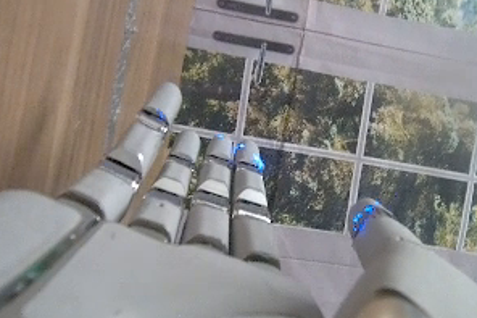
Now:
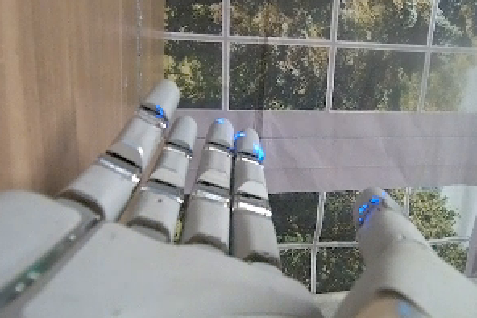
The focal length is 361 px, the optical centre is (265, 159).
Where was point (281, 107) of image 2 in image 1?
[292, 222]
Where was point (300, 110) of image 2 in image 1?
[315, 229]
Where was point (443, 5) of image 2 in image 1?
out of view
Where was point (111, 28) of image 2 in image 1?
[30, 125]
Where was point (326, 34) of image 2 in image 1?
[352, 148]
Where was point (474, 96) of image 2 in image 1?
out of view
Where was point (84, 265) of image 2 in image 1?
on the gripper
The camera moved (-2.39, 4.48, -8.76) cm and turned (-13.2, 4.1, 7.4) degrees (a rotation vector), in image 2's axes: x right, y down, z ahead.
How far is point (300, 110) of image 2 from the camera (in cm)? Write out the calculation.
Same point in image 1: (315, 229)
Lens distortion: small, but non-square pixels can throw off triangulation
Estimated depth ≈ 66.6 cm
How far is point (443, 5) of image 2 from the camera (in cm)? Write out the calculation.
Same point in image 1: out of view, so can't triangulate
Estimated depth ≈ 66.5 cm
